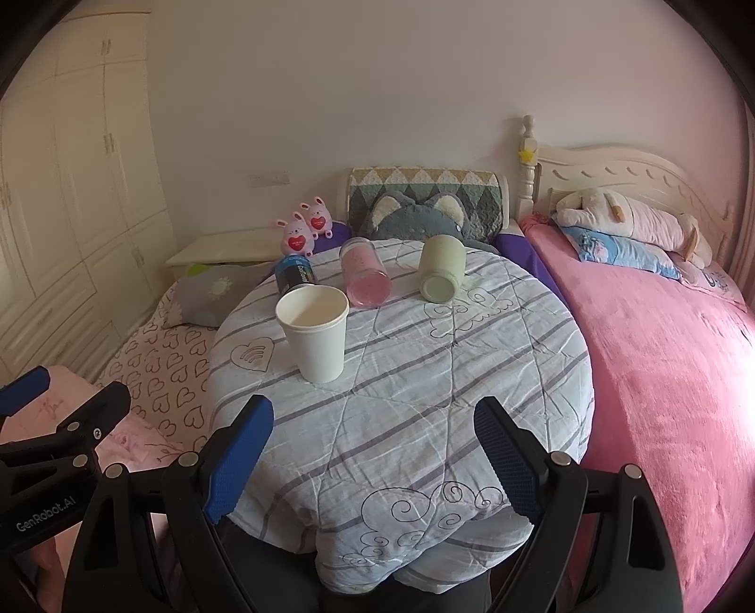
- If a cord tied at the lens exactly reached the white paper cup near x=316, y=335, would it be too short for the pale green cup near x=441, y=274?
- Yes.
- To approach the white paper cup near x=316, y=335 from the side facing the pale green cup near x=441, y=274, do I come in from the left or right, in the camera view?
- Right.
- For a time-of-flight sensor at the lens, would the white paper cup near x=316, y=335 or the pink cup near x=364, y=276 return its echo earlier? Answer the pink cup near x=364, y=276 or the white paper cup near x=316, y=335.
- The white paper cup.
